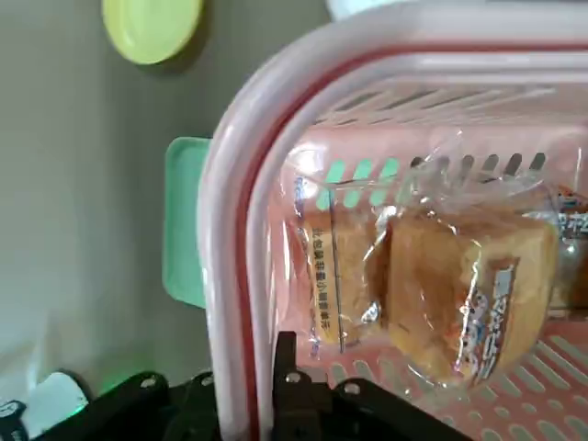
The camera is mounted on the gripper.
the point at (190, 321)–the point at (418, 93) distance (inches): 23
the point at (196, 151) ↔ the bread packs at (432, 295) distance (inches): 17
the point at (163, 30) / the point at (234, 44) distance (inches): 5
